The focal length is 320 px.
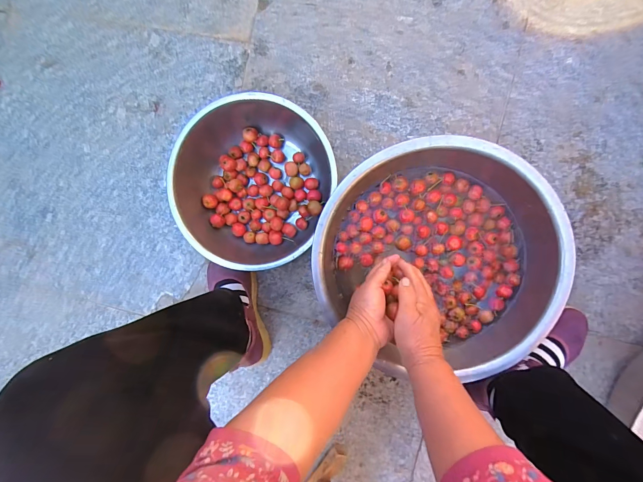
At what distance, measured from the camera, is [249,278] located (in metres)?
0.630

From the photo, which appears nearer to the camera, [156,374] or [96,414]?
[96,414]

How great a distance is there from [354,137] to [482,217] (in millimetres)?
280

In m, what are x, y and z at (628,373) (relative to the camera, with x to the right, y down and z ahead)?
(0.545, 0.237, 0.582)

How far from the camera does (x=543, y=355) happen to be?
0.538 m

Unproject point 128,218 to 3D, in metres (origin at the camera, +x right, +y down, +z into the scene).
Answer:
(-0.445, -0.052, 0.726)

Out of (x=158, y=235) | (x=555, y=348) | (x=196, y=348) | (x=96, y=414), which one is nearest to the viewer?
(x=96, y=414)

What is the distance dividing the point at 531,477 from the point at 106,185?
0.891m

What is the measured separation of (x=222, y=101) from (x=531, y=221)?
0.551 meters

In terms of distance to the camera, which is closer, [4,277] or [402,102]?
[402,102]

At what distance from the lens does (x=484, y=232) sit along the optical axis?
1.900 feet

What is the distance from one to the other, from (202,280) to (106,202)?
296 millimetres

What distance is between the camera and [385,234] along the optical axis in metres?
0.587

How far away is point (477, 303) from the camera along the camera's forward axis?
579 millimetres

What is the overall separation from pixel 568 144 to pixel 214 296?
672 millimetres

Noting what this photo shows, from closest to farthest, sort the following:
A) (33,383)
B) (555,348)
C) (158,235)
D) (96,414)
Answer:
(33,383) → (96,414) → (555,348) → (158,235)

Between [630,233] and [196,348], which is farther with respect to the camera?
[630,233]

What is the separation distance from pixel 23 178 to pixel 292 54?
2.407ft

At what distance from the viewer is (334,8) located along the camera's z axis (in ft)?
2.112

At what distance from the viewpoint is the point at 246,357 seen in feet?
1.905

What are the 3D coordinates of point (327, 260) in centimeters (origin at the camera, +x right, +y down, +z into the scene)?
(0.9, 3.4, 55.1)

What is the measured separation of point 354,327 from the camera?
1.405 feet

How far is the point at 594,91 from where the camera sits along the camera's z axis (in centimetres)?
58.9
